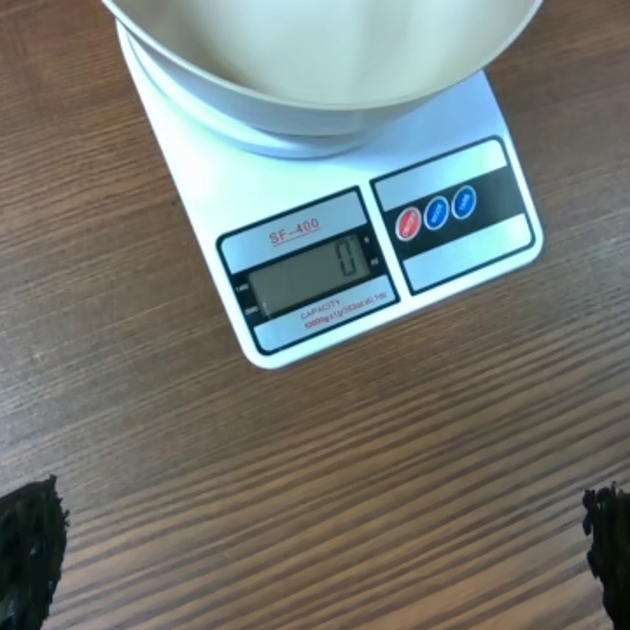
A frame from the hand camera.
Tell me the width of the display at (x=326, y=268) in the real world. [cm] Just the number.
1.9
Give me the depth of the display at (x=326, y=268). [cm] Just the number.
25.1
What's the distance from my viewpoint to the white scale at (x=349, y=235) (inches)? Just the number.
9.9
